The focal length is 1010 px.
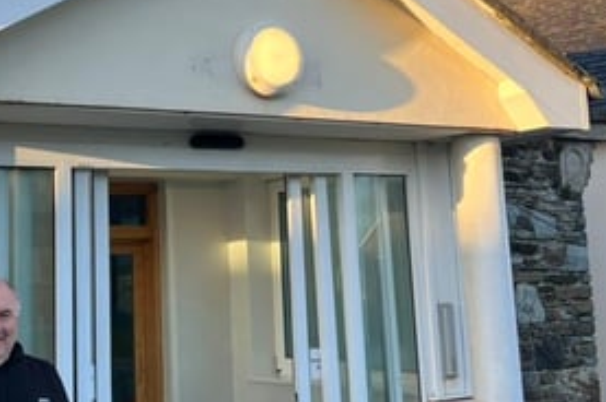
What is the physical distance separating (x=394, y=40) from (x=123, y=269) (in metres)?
3.28

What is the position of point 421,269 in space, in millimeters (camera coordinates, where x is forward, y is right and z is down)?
(5985, 685, 396)

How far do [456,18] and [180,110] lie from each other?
1.69 m

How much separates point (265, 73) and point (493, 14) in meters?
1.48

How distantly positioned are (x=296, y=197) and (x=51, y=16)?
70.0 inches

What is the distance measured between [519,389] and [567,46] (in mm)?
9412

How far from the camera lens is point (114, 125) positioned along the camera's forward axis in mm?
4828

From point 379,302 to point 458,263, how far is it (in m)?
0.52

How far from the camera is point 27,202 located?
15.3 ft

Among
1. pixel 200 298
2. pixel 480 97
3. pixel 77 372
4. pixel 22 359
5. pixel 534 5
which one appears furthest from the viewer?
pixel 534 5

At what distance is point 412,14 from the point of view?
17.8 ft

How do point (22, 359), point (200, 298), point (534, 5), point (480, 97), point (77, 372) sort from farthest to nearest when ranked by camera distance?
1. point (534, 5)
2. point (200, 298)
3. point (480, 97)
4. point (77, 372)
5. point (22, 359)

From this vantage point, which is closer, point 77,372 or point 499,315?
point 77,372

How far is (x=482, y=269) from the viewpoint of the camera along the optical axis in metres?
5.72

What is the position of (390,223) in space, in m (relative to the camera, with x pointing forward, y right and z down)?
(5.94, 0.51, 0.13)

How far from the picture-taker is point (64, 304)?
4.69 meters

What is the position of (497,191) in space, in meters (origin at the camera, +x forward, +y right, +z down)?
(5.81, 1.10, -0.06)

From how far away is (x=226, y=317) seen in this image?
7.89 m

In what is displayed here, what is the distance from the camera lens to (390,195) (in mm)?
5945

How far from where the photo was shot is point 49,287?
15.4ft

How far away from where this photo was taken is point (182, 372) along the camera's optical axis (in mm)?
7624

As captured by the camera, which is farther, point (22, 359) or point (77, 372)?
point (77, 372)

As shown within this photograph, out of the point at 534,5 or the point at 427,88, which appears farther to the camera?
the point at 534,5
